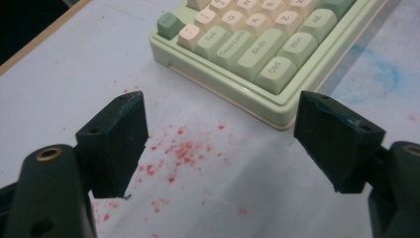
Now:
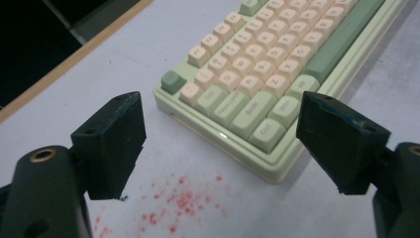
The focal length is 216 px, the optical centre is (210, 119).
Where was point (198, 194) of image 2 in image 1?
[198, 144]
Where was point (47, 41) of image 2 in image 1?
[39, 10]
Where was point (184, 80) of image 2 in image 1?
[183, 24]
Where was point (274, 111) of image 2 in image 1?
[285, 49]
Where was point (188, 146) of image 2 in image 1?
[188, 96]
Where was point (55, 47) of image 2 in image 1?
[49, 17]
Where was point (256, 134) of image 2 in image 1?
[263, 73]
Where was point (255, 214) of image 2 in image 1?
[260, 161]
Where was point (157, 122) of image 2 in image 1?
[153, 74]
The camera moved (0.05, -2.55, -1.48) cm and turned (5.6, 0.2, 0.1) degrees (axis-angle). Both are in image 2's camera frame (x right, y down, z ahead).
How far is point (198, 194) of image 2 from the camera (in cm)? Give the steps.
Match in image 1: (198, 144)
Lens distortion: small
Corrected for the turn = (198, 144) rotated by (-5.6, -0.2, -0.1) degrees = (197, 166)
Disparity in y = 166 - 194 = -28 px
Pixels from centre = 166 - 119 = 47 px
Depth = (focal length × move down - pixels from centre × move ahead) / disparity = (216 × (-2.55) - 47 × (-1.48)) / (-28) = (-550.8 - (-69.56)) / (-28) = -481.24 / (-28) = 17.2 cm
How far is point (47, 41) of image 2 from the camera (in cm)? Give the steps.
Match in image 1: (39, 10)
Lens distortion: small
Corrected for the turn = (39, 10) rotated by (-5.6, -0.2, -0.1) degrees = (45, 35)
Disparity in y = 35 - 41 = -6 px, too small to triangulate
Estimated depth ≈ 134.6 cm
